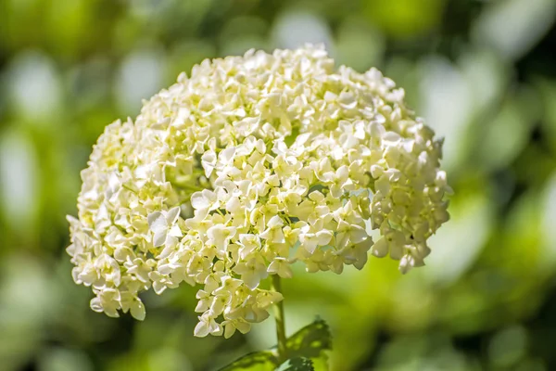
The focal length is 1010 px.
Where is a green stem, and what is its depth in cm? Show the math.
Pixel: (280, 322)
Edge pixels: (275, 275), (283, 362)
Apparent span = √((283 − 275)² + (362 − 275)²) = 87 px
Physical span ≈ 4.1 cm
Distance from the camera = focal length × physical span / apparent span = 1010 × 4.1 / 87 = 47.6 cm
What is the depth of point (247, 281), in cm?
43.0
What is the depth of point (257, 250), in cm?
43.1
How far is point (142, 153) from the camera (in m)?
0.479
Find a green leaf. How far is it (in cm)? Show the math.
Pixel: (310, 340)
Edge pixels: (288, 352), (329, 330)
Apparent span = √((329 − 288)² + (352 − 330)²) = 47 px
Physical span ≈ 2.2 cm
Distance from the camera = focal length × physical span / apparent span = 1010 × 2.2 / 47 = 47.3 cm
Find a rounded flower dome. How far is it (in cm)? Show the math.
Pixel: (254, 185)
Edge pixels: (73, 235), (440, 140)
Apparent span = √((440 − 73)² + (235 − 140)²) = 379 px
Physical span ≈ 17.3 cm
Distance from the camera = focal length × physical span / apparent span = 1010 × 17.3 / 379 = 46.1 cm
